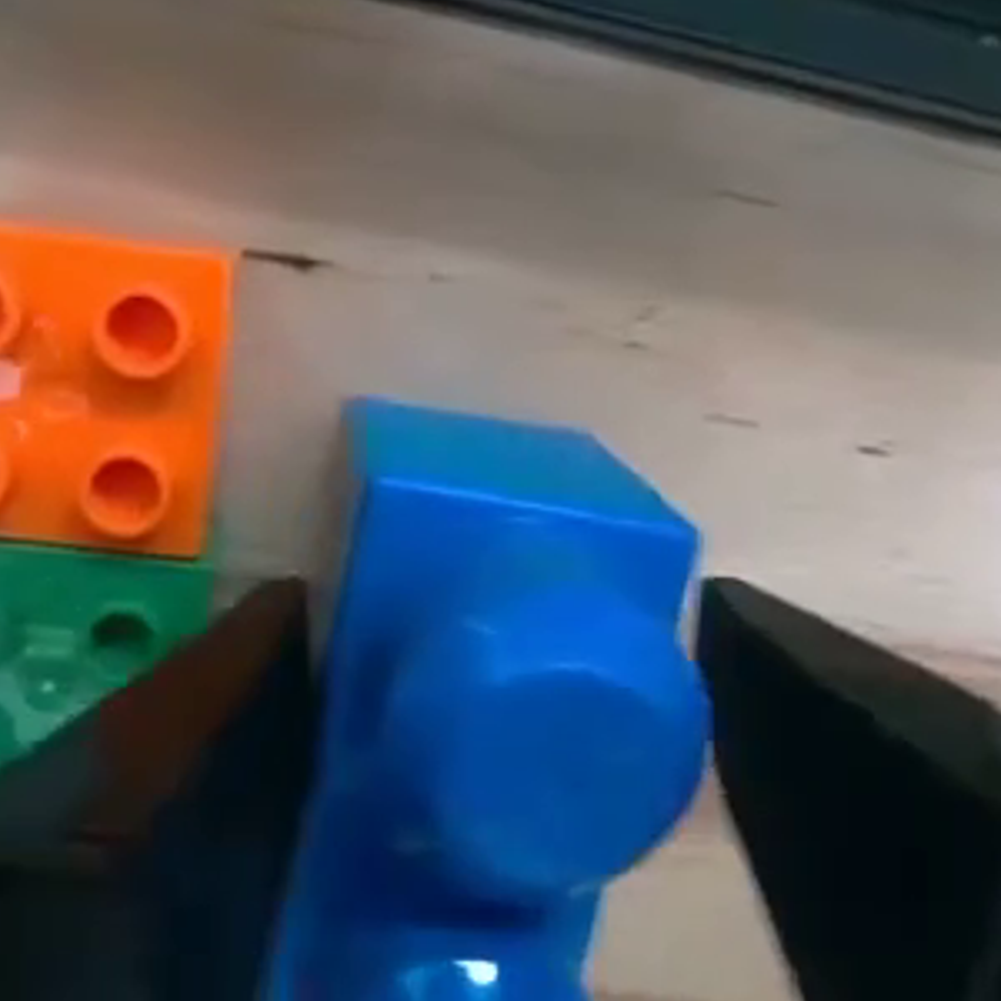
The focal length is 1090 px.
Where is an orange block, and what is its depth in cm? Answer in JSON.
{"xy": [68, 385], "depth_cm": 11.0}
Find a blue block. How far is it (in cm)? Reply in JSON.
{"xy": [495, 669], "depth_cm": 7.9}
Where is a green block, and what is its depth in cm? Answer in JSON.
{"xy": [28, 669], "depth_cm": 11.6}
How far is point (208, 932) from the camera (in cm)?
7.1
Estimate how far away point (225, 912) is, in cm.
7.4
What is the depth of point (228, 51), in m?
0.122
